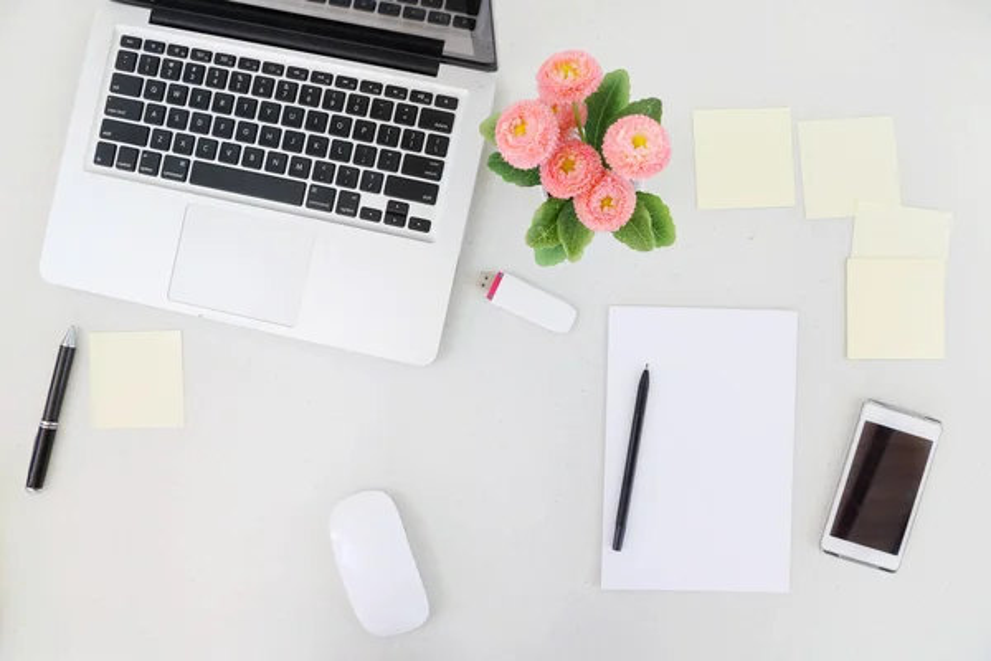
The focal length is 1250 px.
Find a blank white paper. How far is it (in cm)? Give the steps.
Location: (704, 450)
Opposite edges: (697, 589), (707, 311)
Span in the image = √((707 − 697)² + (589 − 311)²) = 278 px
True span ≈ 22.0 cm
Depth = focal length × true span / span in the image = 1250 × 22.0 / 278 = 98.9 cm
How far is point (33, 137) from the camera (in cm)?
102.2
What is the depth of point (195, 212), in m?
0.988
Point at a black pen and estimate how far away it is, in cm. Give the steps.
Location: (631, 458)
Opposite edges: (616, 549), (648, 366)
Span in the image = √((648 − 616)² + (549 − 366)²) = 186 px
True span ≈ 14.6 cm
Depth = focal length × true span / span in the image = 1250 × 14.6 / 186 = 98.1 cm
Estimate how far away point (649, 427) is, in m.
0.998
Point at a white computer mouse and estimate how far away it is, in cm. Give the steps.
Location: (377, 564)
Opposite edges: (354, 494), (400, 632)
Span in the image = √((400 − 354)² + (632 − 494)²) = 145 px
True span ≈ 11.2 cm
Depth = focal length × true span / span in the image = 1250 × 11.2 / 145 = 96.6 cm
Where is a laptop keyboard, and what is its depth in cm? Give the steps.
Location: (275, 133)
Opposite edges: (106, 99), (443, 166)
Span in the image = √((443 − 106)² + (166 − 99)²) = 344 px
True span ≈ 26.8 cm
Depth = focal length × true span / span in the image = 1250 × 26.8 / 344 = 97.4 cm
